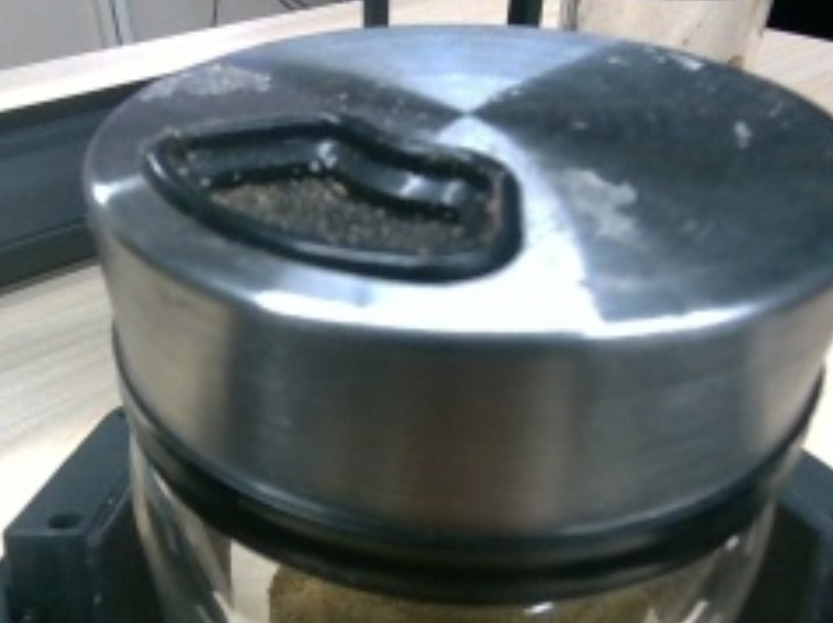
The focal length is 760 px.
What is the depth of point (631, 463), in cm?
5.3
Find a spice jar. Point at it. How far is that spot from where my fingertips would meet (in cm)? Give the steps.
Where the fingertips would meet: pixel (424, 432), depth ~ 11.4 cm
Spice jar: pixel (481, 288), depth ~ 4.9 cm
Forward = object depth - fingertip depth = 4.9 - 11.4 = -6.5 cm
Right of the fingertips ~ -0.2 cm
Down from the fingertips ~ -1.3 cm
Straight-line distance = sqrt(forward**2 + right**2 + down**2) = sqrt((-6.5)**2 + (-0.2)**2 + (-1.3)**2) = 6.6 cm
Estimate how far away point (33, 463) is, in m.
0.241
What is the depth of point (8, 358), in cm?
28.7
